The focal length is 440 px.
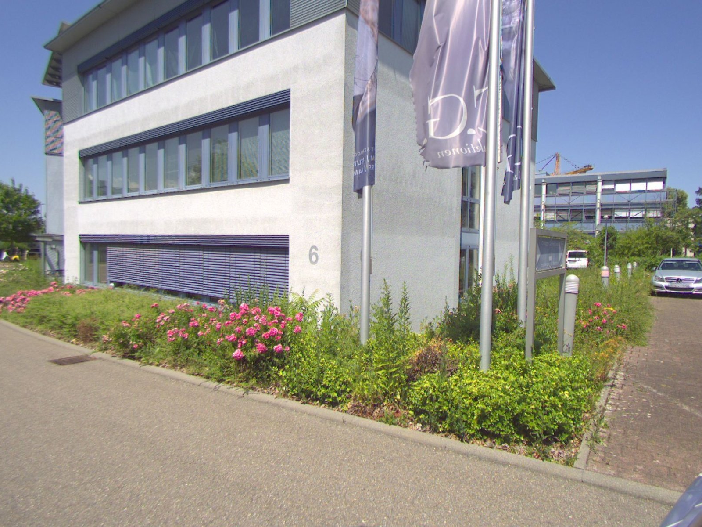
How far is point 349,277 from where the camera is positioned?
929 cm

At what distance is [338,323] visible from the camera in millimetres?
6749

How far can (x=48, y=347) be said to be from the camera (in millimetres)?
7397

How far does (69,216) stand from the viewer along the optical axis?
1834 centimetres

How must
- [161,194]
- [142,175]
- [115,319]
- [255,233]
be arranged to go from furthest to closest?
[142,175], [161,194], [255,233], [115,319]

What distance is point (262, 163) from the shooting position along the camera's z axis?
35.4 feet

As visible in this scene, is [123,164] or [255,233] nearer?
[255,233]

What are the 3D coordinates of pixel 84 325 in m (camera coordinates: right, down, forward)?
(-4.61, 1.04, 7.71)

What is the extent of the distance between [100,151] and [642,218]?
5063 centimetres

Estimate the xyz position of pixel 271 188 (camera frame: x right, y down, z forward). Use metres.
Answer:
(-1.89, -1.72, 10.39)

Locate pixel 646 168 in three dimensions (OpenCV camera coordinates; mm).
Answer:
(31643, -9743, 45504)

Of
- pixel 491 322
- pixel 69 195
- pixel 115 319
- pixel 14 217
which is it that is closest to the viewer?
pixel 491 322

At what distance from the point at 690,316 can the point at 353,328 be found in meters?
7.84

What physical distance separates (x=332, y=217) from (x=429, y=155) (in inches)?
190

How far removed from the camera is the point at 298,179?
9765mm

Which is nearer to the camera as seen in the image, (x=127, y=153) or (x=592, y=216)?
(x=127, y=153)

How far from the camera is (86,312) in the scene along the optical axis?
26.2ft

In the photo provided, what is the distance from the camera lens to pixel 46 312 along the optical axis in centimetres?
880

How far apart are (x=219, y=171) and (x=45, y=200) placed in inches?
723

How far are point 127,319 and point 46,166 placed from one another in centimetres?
2304

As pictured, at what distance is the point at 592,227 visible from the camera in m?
48.7

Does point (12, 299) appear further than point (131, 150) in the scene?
No

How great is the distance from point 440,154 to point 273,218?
6.51 metres
